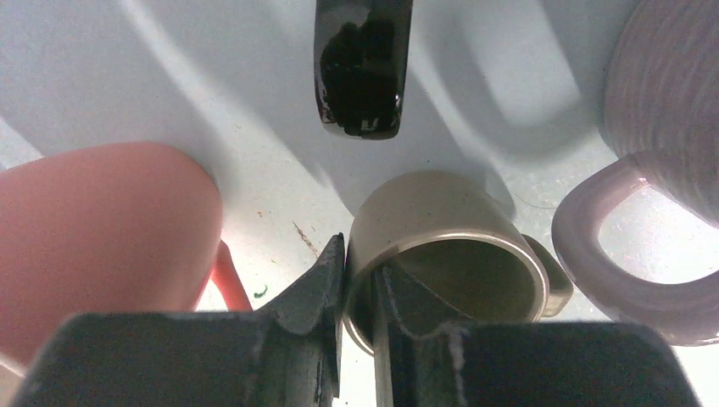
The side of the gripper that the tan cup at pixel 430,224 is on is the right.
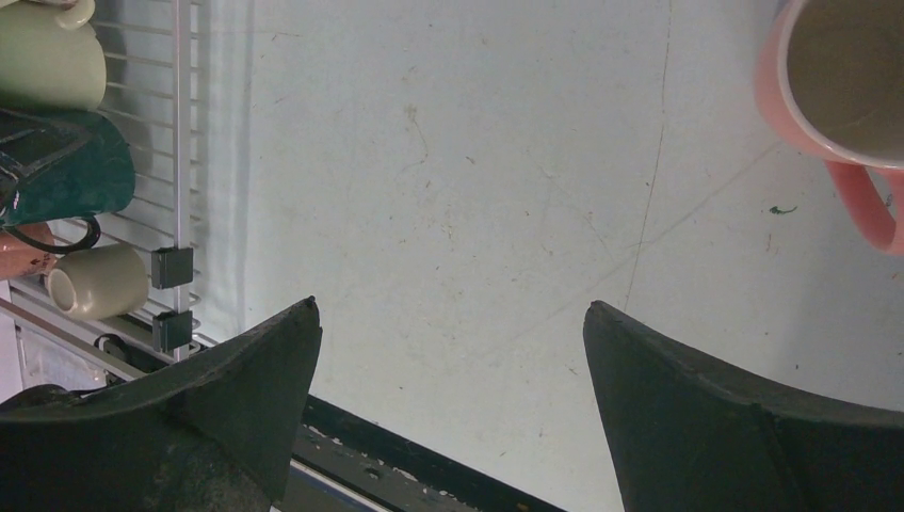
The side of the gripper that the handle at pixel 880,228 is on is the right.
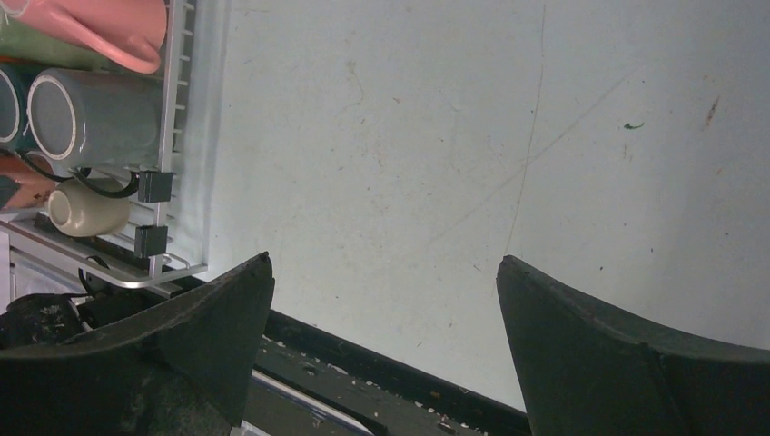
The side of the gripper that the pink cup is on is the left.
